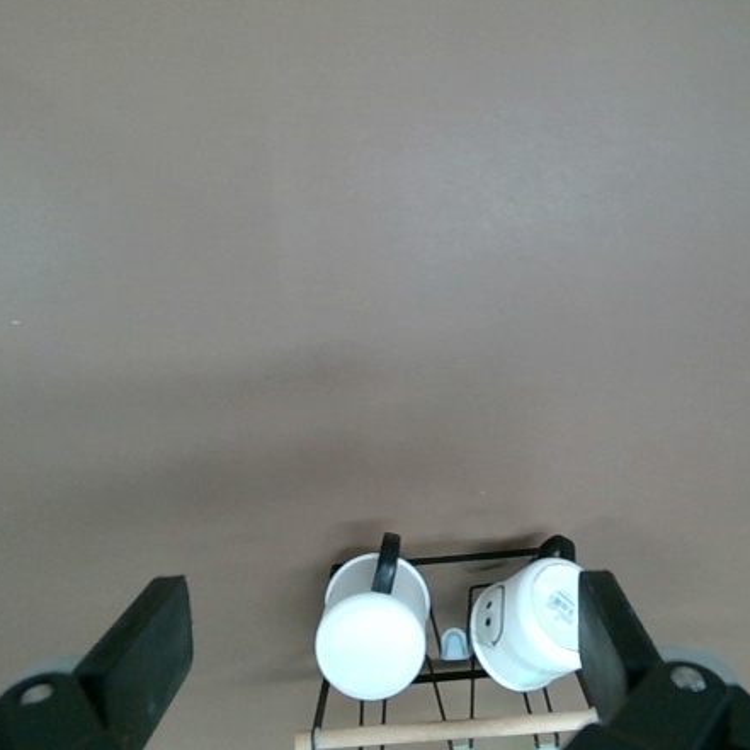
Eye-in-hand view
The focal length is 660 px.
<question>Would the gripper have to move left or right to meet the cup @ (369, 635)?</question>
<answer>left</answer>
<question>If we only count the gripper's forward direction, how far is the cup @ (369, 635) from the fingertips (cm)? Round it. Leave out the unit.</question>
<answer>32</answer>
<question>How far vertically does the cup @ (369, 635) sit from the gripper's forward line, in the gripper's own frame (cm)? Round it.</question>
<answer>21 down</answer>
